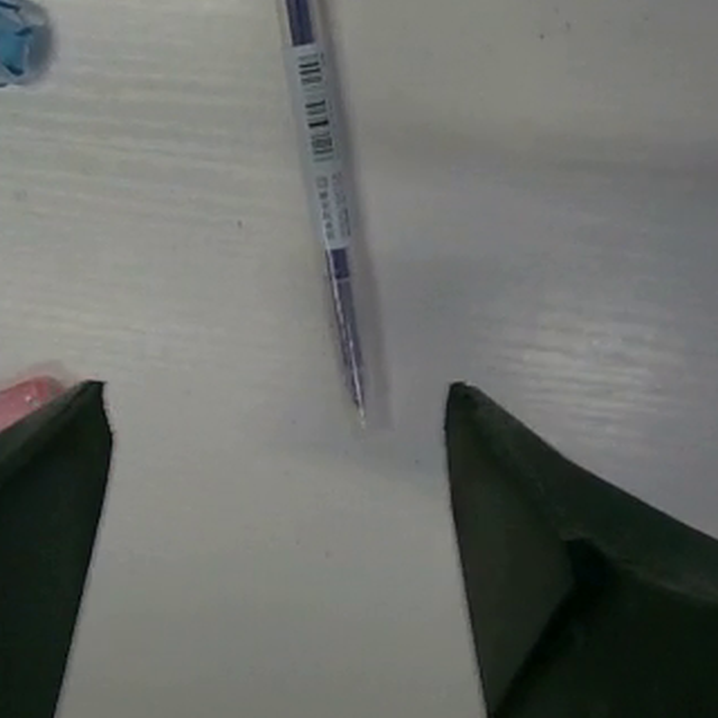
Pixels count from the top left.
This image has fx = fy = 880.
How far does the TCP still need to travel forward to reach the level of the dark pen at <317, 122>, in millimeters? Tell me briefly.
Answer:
83 millimeters.
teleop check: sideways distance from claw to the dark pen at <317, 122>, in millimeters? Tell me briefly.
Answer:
I'd say 7 millimeters right.
